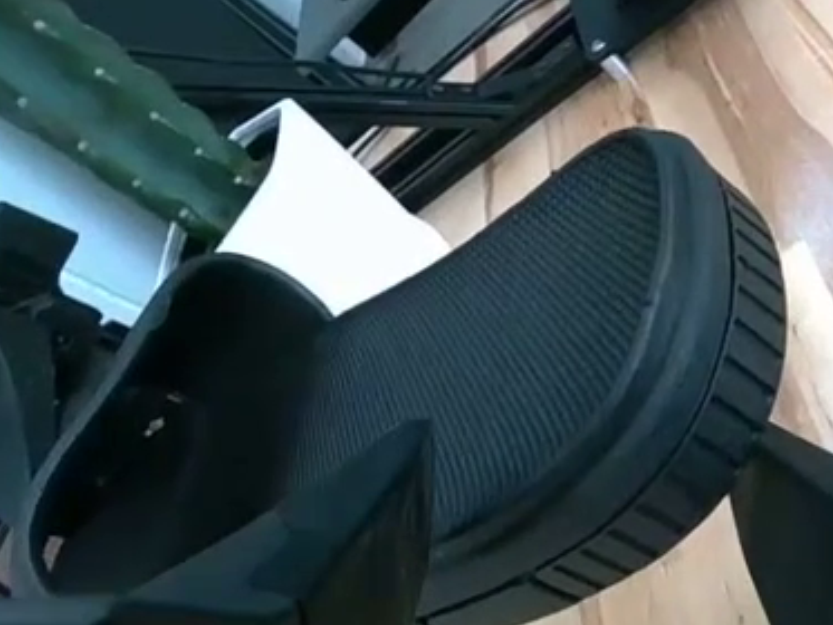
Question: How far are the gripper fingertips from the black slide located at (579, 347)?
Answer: 0.016 metres

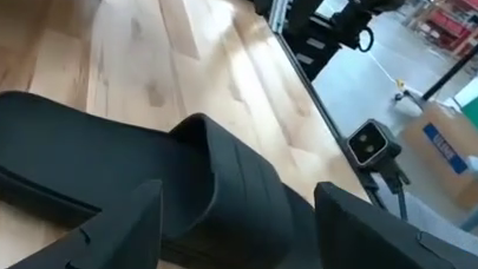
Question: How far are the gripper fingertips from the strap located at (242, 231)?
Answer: 0.128 metres

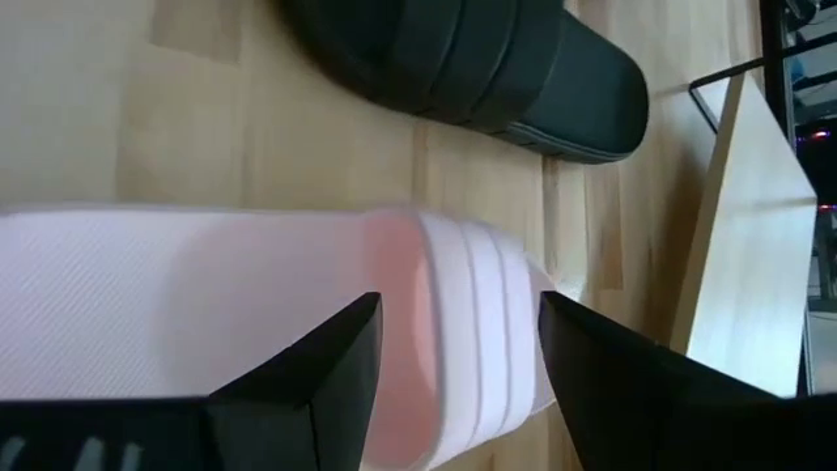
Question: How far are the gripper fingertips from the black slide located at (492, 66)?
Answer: 0.119 metres

